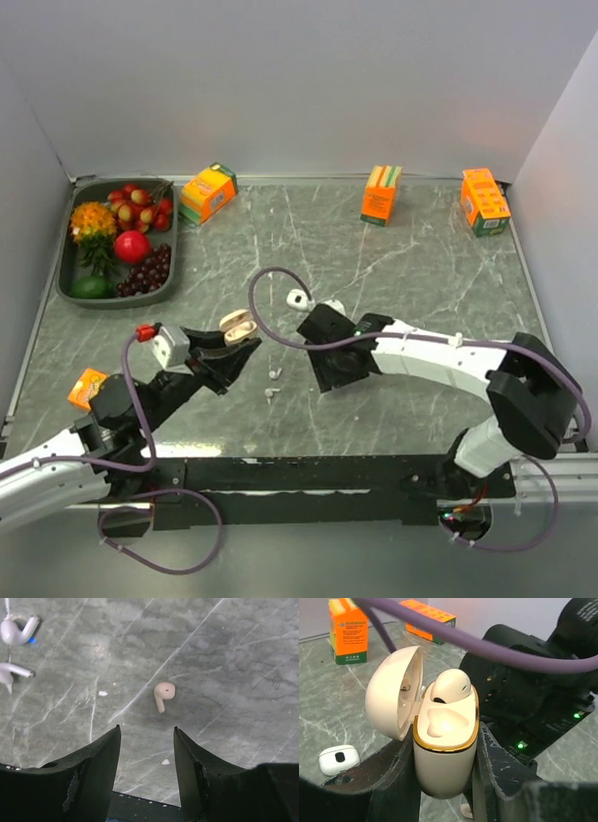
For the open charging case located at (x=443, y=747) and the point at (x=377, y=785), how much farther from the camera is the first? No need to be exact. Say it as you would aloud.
two centimetres

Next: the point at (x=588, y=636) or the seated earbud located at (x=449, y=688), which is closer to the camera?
the seated earbud located at (x=449, y=688)

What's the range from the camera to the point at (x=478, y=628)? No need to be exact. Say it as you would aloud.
ninety centimetres

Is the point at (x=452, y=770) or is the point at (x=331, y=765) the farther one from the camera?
the point at (x=331, y=765)

